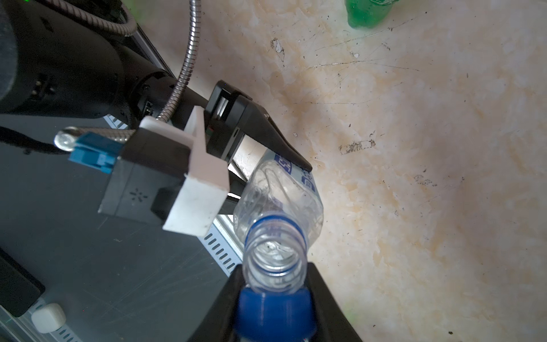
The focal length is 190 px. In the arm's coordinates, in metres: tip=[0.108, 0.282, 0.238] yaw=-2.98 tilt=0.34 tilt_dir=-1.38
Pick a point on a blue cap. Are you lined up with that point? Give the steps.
Blue cap: pixel (274, 317)
Where the gripper would land: (276, 277)
Offset right in the image ≈ 0.000 m
Offset up in the image ≈ 0.006 m (as if seen from straight overhead; perspective puts the point's pixel below the landing spot)
Image right, in the arm's axes = (cos(yaw), sin(yaw)) = (cos(-2.98), sin(-2.98)) = (-0.987, -0.161)
Image up, in the arm's axes = (-sin(yaw), cos(yaw)) = (0.161, -0.987)
Move = offset right * image right + offset up * image up = 0.000 * (-0.987, -0.161) + 0.006 * (0.161, -0.987) = (0.001, -0.006) m
Goal = tip + move = (0.108, 0.282) + (0.001, -0.006) = (0.109, 0.276) m
Length of the move = sqrt(0.001^2 + (-0.006)^2) = 0.006 m
Lined up (within 0.02 m)? 0.006 < 0.02, so yes
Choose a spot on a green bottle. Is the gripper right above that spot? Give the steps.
Green bottle: pixel (367, 12)
Where the gripper would land: (276, 277)
Offset right in the image ≈ 0.112 m
Offset up in the image ≈ 0.215 m
Image right, in the arm's axes = (cos(yaw), sin(yaw)) = (cos(-2.98), sin(-2.98)) = (-0.987, -0.161)
Image up, in the arm's axes = (-sin(yaw), cos(yaw)) = (0.161, -0.987)
Move = offset right * image right + offset up * image up = 0.112 * (-0.987, -0.161) + 0.215 * (0.161, -0.987) = (-0.076, -0.230) m
Goal = tip + move = (0.108, 0.282) + (-0.076, -0.230) = (0.032, 0.052) m
Length of the move = sqrt((-0.076)^2 + (-0.230)^2) = 0.242 m
Lined up (within 0.02 m)? 0.242 >= 0.02, so no
